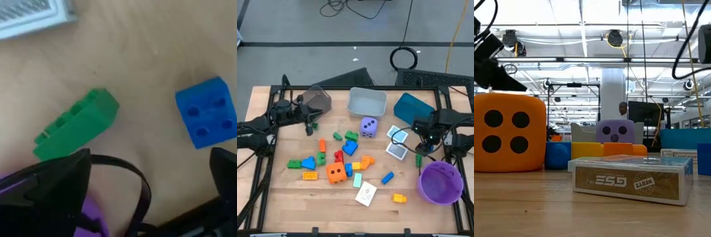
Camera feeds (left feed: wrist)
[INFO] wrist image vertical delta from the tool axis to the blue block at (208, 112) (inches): up by 0.4
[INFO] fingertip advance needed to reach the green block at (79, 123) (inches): 1.4
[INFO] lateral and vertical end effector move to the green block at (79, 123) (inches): left by 1.7 and up by 0.1
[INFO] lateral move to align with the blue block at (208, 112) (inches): right by 1.6
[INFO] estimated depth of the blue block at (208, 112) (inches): 5.5
